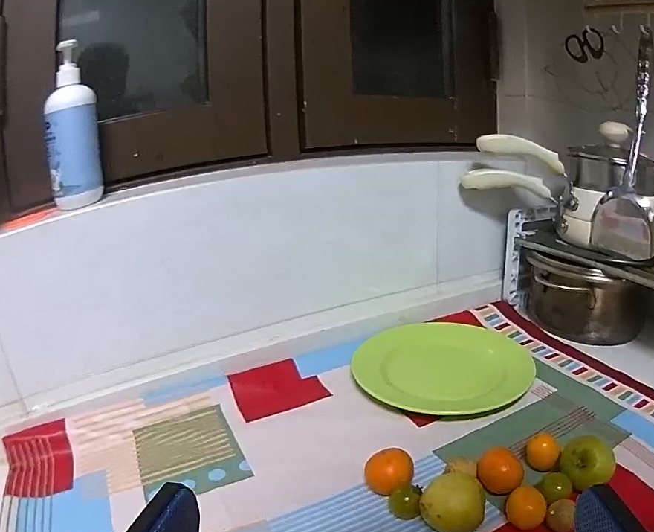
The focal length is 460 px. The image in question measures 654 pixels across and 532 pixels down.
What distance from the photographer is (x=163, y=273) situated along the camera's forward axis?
0.492m

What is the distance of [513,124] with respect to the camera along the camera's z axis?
0.703 meters

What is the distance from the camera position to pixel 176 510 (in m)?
0.089

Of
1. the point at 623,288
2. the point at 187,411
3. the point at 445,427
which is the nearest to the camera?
the point at 445,427

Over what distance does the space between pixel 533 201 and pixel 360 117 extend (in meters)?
0.328

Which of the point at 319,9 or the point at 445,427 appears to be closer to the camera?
the point at 445,427

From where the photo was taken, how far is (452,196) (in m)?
0.644

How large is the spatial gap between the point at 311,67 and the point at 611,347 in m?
0.569

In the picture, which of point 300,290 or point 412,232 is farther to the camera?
point 412,232

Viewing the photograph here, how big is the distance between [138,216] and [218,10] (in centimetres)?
27.9

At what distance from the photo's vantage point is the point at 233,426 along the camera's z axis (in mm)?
458

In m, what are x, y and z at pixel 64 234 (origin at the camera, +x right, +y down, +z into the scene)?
(-0.280, -0.046, 0.432)

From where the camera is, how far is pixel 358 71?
611 mm

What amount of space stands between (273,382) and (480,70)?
59.1 centimetres

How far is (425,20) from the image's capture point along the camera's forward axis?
0.636 m

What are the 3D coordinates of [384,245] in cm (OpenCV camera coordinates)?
(7.7, -2.9, 61.3)

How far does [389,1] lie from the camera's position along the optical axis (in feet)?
1.982

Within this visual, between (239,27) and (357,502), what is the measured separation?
0.553 m

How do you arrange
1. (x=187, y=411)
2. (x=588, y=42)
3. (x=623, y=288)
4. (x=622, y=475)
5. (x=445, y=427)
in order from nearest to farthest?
(x=622, y=475), (x=445, y=427), (x=187, y=411), (x=623, y=288), (x=588, y=42)

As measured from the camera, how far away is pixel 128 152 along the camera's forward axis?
50.6 centimetres

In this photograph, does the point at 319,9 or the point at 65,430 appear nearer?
the point at 65,430

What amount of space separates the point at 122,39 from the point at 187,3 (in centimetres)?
9.1

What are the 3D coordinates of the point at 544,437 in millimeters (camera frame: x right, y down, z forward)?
(189, 145, 344)
